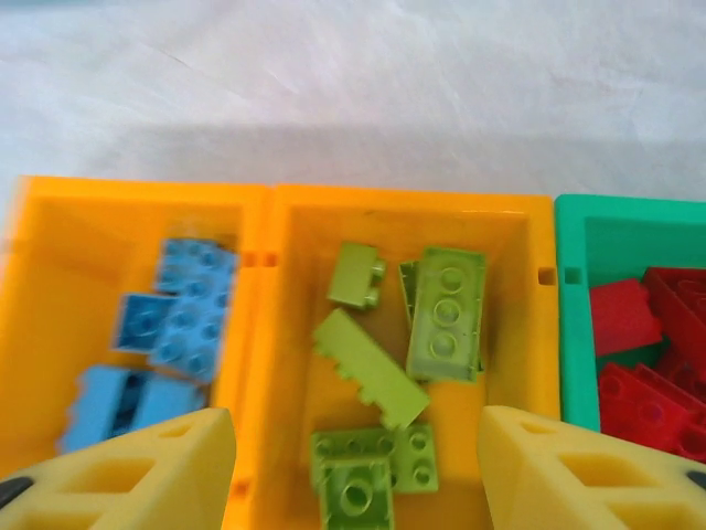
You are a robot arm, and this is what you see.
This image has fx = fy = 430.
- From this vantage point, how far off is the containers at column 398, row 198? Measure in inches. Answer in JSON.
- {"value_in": 7.3}
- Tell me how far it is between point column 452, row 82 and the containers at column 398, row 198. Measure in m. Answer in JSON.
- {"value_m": 0.144}
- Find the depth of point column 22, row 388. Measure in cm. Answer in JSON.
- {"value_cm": 19.8}
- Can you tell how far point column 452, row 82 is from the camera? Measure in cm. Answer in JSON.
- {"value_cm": 28.4}
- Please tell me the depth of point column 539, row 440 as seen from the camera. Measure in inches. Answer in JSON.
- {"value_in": 2.9}
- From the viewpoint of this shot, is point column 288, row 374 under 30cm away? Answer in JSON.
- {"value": true}
